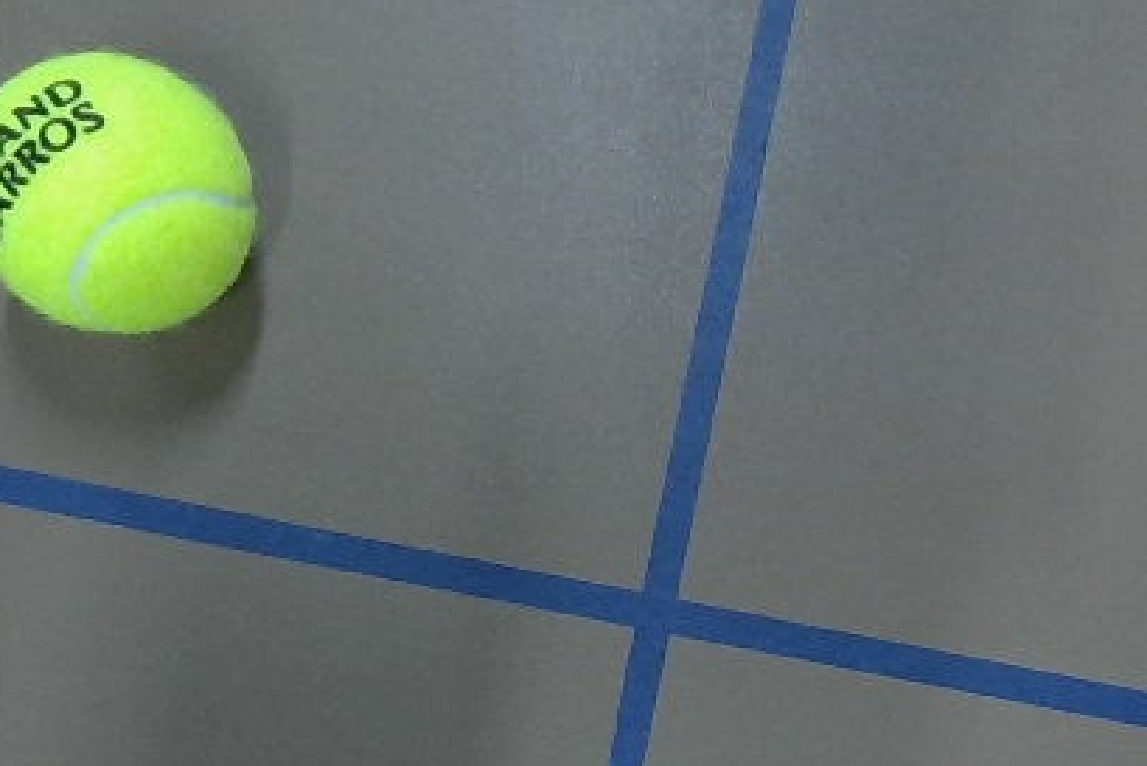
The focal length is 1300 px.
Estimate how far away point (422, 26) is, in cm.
37.3
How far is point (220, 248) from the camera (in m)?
0.326
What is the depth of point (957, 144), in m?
0.380
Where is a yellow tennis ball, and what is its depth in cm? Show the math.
Position in the image: (110, 192)
Endpoints: (88, 54), (125, 332)
Size in pixels = √((125 − 88)² + (332 − 54)²) = 280 px
Actual size ≈ 6.5 cm
Depth = focal length × actual size / size in pixels = 1300 × 6.5 / 280 = 30.2 cm
